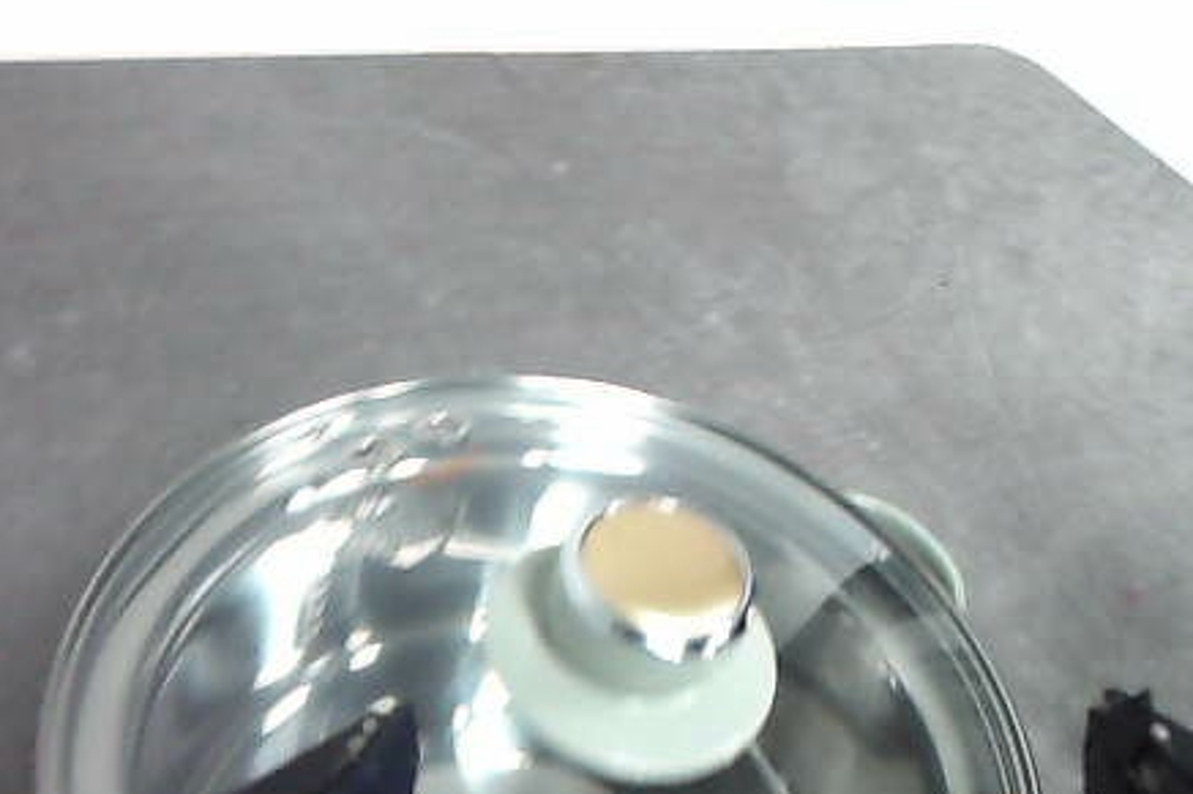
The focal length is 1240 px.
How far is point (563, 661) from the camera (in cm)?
27.4
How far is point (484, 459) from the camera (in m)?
0.360
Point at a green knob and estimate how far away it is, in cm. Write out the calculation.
Position in the image: (656, 609)
Endpoints: (587, 521), (684, 779)
Size in the image = √((684 - 587)² + (779 - 521)²) = 276 px
Physical size ≈ 6.0 cm
Depth = focal length · physical size / size in the image = 1240 · 6.0 / 276 = 27.0 cm
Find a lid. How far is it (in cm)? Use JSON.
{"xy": [547, 735], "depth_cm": 26.7}
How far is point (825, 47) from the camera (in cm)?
102.2
